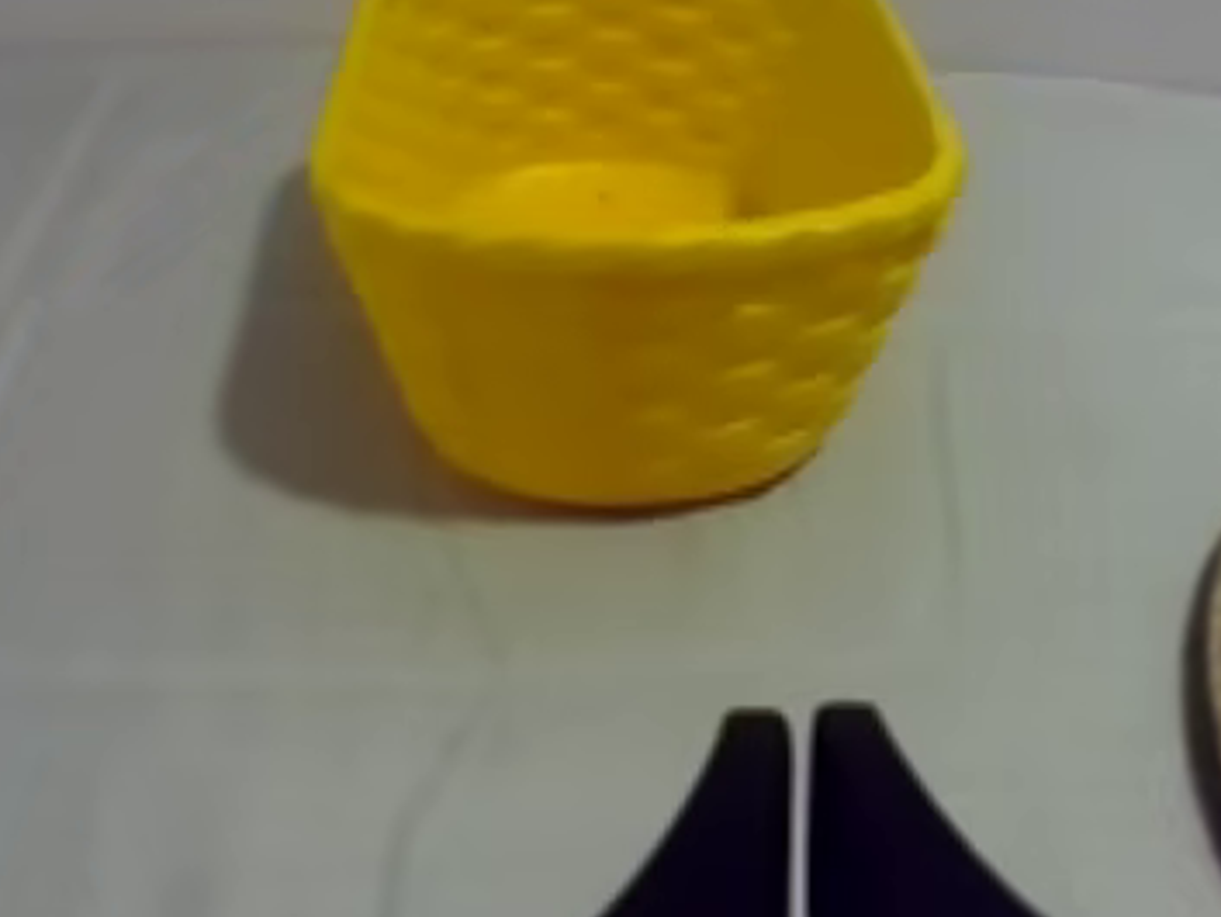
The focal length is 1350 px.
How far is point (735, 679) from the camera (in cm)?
39.4
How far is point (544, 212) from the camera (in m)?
0.53
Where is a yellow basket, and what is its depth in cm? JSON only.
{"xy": [641, 147], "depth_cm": 55.4}
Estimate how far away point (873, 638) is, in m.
0.41
